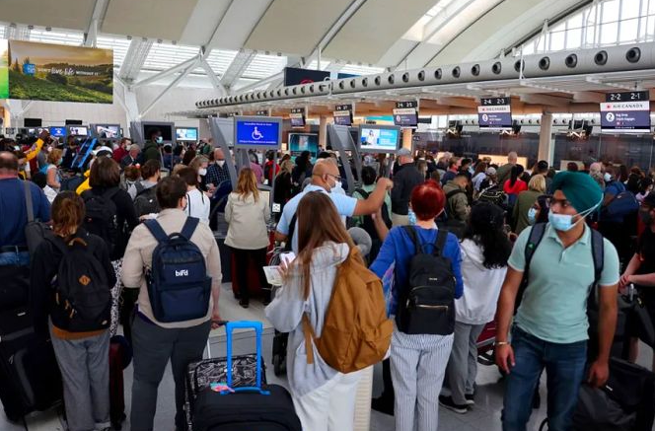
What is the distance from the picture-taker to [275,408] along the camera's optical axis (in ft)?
6.86

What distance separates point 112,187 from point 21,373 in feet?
4.37

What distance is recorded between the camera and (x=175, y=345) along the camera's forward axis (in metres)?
2.75

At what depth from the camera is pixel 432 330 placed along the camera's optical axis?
8.64 feet

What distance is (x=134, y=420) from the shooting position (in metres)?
2.80

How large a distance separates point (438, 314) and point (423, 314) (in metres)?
0.08

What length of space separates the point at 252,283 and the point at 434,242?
3301mm

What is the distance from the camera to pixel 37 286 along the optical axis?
2.71 m

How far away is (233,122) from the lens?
22.6 ft

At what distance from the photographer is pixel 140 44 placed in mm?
28960

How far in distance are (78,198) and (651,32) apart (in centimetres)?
2851

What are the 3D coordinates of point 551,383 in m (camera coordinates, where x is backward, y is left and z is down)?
(-2.50, -1.02, 0.76)

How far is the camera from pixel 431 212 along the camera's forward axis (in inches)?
108

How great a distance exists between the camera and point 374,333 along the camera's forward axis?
7.23ft

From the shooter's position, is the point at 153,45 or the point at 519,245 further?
the point at 153,45

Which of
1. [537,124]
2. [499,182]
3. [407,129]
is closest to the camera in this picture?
[499,182]

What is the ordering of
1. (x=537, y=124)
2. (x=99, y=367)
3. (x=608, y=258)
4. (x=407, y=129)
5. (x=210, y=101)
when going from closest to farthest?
(x=608, y=258) → (x=99, y=367) → (x=407, y=129) → (x=537, y=124) → (x=210, y=101)

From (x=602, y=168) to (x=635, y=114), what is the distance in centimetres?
110

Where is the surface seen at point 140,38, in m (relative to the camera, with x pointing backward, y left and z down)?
(-26.04, 8.86, -8.37)

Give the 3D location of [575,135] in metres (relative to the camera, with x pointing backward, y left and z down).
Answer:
(-18.11, -8.17, -2.63)

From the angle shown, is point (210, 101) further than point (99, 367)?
Yes

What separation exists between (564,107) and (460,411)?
12.4 metres

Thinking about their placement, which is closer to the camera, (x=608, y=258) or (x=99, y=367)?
(x=608, y=258)
